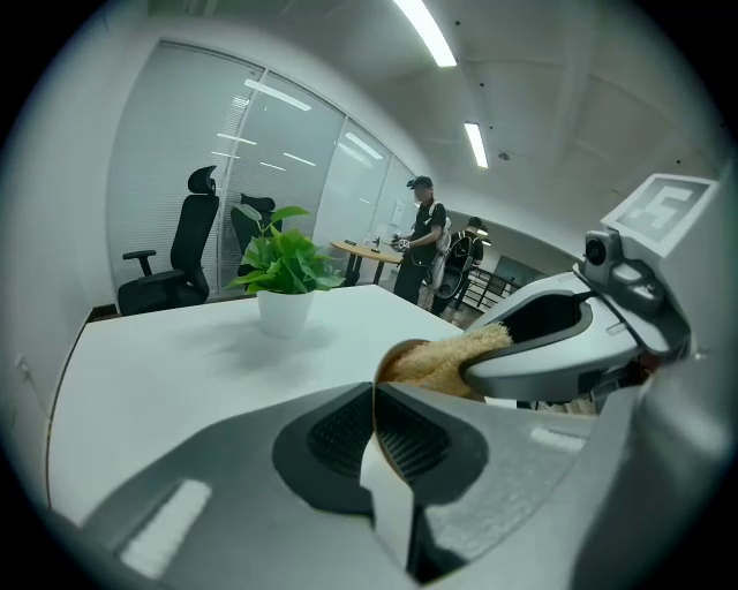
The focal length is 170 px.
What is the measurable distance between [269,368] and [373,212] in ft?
9.016

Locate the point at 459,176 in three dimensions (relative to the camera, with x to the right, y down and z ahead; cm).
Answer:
(198.1, -264.8, 316.0)

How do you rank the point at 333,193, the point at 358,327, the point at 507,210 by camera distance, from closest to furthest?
the point at 358,327
the point at 333,193
the point at 507,210

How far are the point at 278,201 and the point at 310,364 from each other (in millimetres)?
1863

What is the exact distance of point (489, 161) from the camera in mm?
2502

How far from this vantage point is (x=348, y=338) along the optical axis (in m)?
0.355

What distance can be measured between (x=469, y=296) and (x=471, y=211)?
1930 mm

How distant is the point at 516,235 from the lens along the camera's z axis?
3.021 metres

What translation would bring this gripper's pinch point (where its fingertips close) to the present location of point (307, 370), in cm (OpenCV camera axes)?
(-10.5, 6.2, 13.7)

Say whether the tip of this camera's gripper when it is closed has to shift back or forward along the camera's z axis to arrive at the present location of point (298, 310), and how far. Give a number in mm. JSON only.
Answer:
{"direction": "forward", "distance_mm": 167}

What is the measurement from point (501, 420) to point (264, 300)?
29.6 cm

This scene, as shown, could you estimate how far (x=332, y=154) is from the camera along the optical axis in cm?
167.0

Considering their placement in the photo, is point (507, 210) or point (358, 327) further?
point (507, 210)

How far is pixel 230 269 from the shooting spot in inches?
56.79

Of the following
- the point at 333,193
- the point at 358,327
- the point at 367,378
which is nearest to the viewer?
the point at 367,378

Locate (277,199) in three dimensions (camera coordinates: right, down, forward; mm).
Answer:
(-939, -975, 1507)

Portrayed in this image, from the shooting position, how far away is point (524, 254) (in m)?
3.019

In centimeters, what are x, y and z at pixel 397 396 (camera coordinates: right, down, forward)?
(1.5, 5.4, 8.5)

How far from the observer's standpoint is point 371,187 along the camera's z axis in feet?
7.615

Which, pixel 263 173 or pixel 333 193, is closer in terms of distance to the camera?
pixel 263 173

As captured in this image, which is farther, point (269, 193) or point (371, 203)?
point (371, 203)

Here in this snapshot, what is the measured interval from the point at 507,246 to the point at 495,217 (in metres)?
0.733

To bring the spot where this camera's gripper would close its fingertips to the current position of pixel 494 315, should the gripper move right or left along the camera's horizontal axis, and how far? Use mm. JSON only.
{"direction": "right", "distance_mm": 87}

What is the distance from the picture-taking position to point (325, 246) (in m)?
2.192

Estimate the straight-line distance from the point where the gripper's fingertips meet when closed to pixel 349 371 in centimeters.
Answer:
18.0

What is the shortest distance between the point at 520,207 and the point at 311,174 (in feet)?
12.481

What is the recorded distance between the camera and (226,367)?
197 millimetres
